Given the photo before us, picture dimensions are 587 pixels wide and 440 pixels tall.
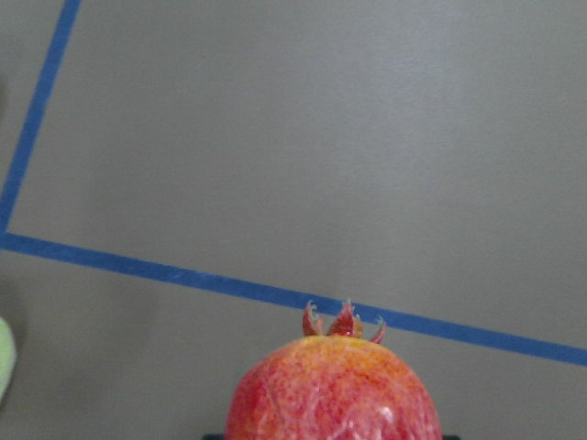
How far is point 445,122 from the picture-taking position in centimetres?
27.5

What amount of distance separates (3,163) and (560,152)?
351 mm

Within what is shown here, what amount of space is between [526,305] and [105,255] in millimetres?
257

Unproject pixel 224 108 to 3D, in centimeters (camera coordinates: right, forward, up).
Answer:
(-4.4, 26.8, 7.0)

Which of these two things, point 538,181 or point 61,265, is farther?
point 538,181

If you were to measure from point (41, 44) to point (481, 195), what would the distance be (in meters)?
0.296

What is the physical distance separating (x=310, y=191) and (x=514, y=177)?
132 millimetres

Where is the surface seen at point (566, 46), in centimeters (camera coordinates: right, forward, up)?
(18.7, 28.9, 11.8)

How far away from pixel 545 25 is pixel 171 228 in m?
0.287

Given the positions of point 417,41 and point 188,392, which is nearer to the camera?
point 188,392

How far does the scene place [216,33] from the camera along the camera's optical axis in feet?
0.904

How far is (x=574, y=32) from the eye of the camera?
0.291m

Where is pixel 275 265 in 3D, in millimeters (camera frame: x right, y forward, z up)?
(-11, 255, -28)

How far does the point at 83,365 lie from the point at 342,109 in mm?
217

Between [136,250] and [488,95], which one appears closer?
[136,250]

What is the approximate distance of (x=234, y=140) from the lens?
265 mm

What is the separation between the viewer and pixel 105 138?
262 mm

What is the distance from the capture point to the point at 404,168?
26.8 cm

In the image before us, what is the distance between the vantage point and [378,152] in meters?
0.269

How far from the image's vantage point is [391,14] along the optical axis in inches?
11.22

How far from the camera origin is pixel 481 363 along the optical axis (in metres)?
0.252
